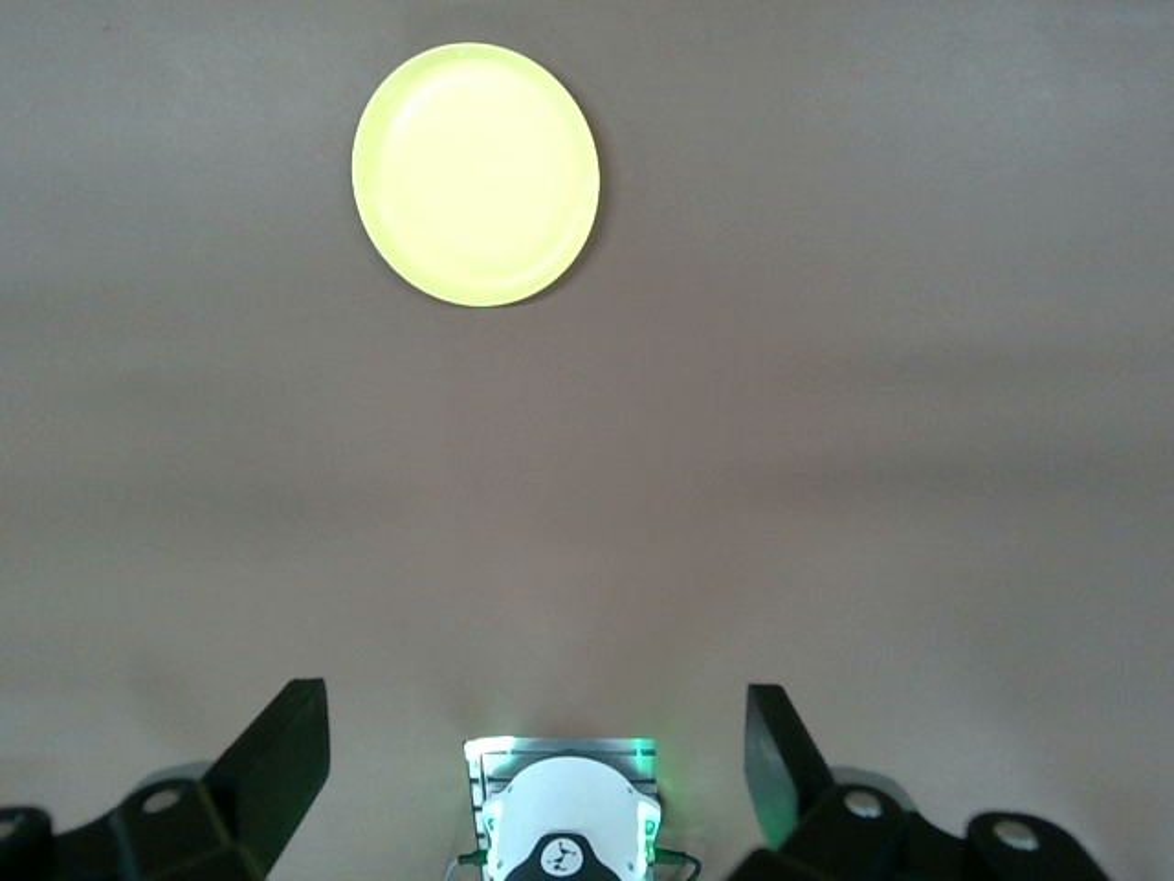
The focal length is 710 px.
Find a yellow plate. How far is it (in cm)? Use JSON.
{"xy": [474, 169], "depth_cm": 53.5}
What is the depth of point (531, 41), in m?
0.507
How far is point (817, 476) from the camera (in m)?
0.610
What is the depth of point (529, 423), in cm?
60.5
